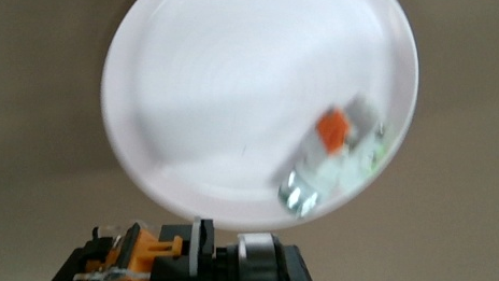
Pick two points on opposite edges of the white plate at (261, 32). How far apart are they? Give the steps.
Physical size ≈ 18.5 cm
Edges: (102, 83), (417, 83)
Size in pixels = 417 − 102 = 315 px
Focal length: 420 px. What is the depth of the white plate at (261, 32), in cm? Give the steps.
Depth = focal length × physical size ÷ size in pixels = 420 × 18.5 ÷ 315 = 24.7 cm
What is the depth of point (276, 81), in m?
0.257
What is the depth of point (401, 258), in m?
0.334
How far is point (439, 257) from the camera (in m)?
0.334
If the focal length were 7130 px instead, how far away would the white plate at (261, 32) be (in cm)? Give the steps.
Depth = focal length × physical size ÷ size in pixels = 7130 × 18.5 ÷ 315 = 418.7 cm
